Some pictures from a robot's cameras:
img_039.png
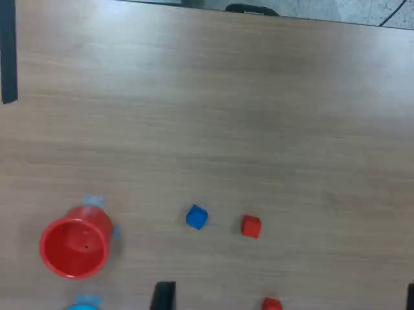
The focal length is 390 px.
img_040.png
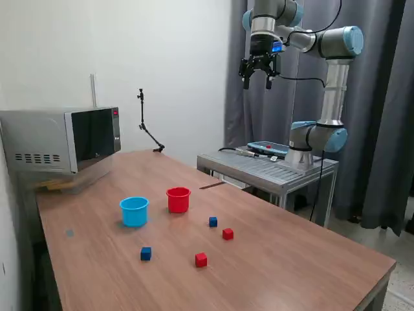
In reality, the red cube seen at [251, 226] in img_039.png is 3.1 centimeters wide.
